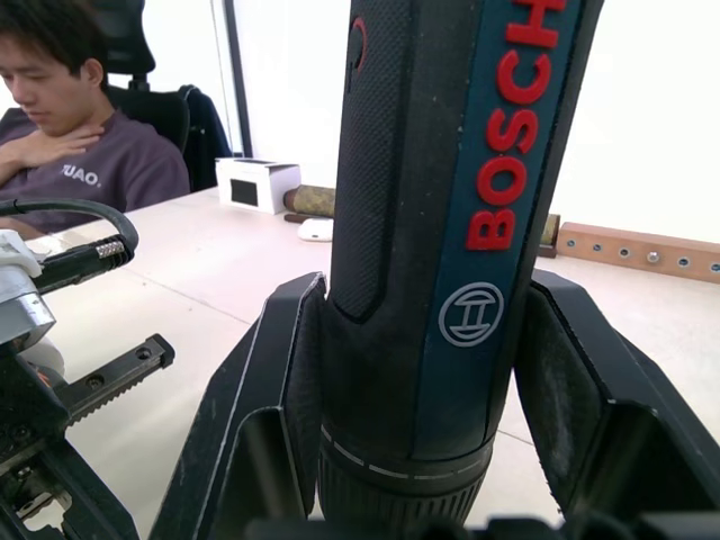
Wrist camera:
Operator: distance camera the point at (385, 461)
[mm] Roughly is fine.
Robot: 83
Operator: Relative to the point at (480, 170), how far back does the point at (116, 135) sit, in mm? Roughly is fine.
Robot: 881
Operator: How far back from the lens is the point at (432, 115), in mm? Roughly is fine.
Robot: 60
Operator: Tell me how far into the scene the point at (126, 180) sits, measured from the camera. [mm] Roughly is fine.
Robot: 951
Operator: Work out how far the point at (527, 291) is from the camera's viewpoint. [mm] Roughly is fine.
Robot: 75
Operator: How far do you reckon the point at (126, 180) is from the point at (374, 410), in mm? Roughly is fine.
Robot: 1030
Operator: If you stretched a string from the point at (116, 135) straight to the point at (432, 115), how long would it be, in mm? Roughly is fine.
Robot: 1063
Operator: What's the depth to the point at (374, 410), in mm? Roughly is fine.
Robot: 79
